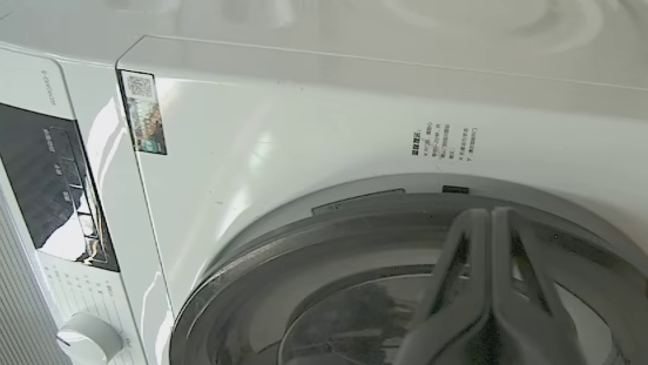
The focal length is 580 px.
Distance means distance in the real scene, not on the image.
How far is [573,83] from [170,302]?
40.9 cm

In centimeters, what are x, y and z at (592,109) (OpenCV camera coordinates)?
(19.5, -5.5, 39.5)

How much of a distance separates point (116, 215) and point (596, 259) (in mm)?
391

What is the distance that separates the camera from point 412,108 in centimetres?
41.7

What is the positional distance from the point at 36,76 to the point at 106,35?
5.4 centimetres

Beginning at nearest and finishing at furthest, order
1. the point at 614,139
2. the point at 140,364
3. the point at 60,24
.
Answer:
the point at 614,139 < the point at 60,24 < the point at 140,364

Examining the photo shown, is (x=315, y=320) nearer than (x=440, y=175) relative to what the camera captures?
No

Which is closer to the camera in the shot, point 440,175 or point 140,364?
point 440,175

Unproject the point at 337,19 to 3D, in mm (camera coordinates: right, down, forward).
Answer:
(11, -144, 519)

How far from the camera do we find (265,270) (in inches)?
18.99

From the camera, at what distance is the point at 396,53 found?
46.5 cm

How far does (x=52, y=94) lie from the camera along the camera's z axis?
46.7cm

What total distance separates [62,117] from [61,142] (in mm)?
23

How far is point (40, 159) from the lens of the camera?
0.507m

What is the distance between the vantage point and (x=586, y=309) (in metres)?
0.469

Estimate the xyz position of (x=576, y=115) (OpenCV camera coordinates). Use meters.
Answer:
(0.181, -0.050, 0.393)

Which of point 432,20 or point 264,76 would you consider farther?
point 432,20

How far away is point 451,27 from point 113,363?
1.582ft

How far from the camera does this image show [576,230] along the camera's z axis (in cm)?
41.0

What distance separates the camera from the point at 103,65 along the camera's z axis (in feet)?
1.452

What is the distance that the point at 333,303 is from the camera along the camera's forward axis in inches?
21.69

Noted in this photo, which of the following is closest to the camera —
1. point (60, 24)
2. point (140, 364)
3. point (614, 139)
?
point (614, 139)

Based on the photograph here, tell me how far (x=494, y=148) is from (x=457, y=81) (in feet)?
0.194
